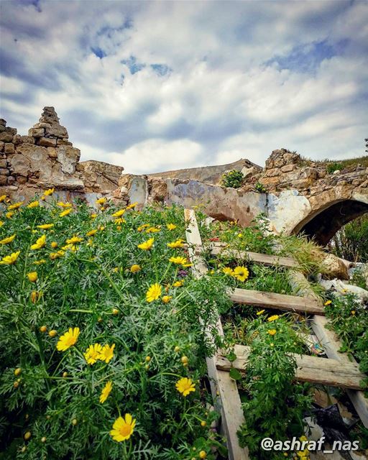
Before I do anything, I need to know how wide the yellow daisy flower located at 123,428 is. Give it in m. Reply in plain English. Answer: The yellow daisy flower located at 123,428 is roughly 0.051m across.
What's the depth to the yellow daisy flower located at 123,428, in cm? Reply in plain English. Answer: The camera sees the yellow daisy flower located at 123,428 at a depth of 53.7cm.
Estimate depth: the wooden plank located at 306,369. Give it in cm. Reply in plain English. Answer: The distance from the camera to the wooden plank located at 306,369 is 98.4cm.
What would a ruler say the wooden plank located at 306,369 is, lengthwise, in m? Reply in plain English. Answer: The length of the wooden plank located at 306,369 is about 0.470m.
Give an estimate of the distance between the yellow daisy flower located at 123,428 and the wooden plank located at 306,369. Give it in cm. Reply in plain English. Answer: In the real scene, the yellow daisy flower located at 123,428 and the wooden plank located at 306,369 are separated by 67.0cm, point to point.
